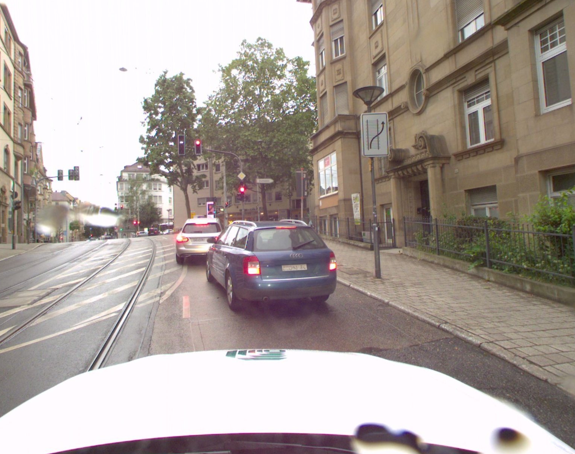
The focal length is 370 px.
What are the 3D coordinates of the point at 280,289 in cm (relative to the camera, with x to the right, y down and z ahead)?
(-14, 91, 543)

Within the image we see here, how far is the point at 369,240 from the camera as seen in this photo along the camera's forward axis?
17.7 metres

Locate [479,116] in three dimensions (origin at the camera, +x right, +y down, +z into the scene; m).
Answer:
(5.76, -3.36, 11.70)

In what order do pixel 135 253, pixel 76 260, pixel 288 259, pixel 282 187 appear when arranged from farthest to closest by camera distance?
1. pixel 282 187
2. pixel 135 253
3. pixel 76 260
4. pixel 288 259

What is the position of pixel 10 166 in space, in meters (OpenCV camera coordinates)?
(-23.73, -5.06, 28.73)

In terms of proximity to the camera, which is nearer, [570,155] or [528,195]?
[570,155]

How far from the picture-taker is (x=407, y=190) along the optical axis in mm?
14844

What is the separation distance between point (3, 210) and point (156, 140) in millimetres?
26281

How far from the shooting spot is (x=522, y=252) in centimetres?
729

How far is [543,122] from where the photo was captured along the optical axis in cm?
845

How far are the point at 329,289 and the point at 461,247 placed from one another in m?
5.09

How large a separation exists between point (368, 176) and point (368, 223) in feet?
7.34

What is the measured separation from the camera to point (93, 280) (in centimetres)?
872

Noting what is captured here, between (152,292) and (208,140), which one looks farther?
(208,140)

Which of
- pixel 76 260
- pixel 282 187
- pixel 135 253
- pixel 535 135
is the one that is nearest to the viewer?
pixel 535 135

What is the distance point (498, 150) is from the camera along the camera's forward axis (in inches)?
426

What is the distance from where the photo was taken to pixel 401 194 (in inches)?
588

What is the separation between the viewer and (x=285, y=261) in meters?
5.52

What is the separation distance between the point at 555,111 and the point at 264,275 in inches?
282

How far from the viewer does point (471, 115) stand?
12.2 metres

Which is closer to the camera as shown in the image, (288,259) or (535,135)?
(288,259)

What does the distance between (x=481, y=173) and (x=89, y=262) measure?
13.3 meters

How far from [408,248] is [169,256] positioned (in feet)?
27.7
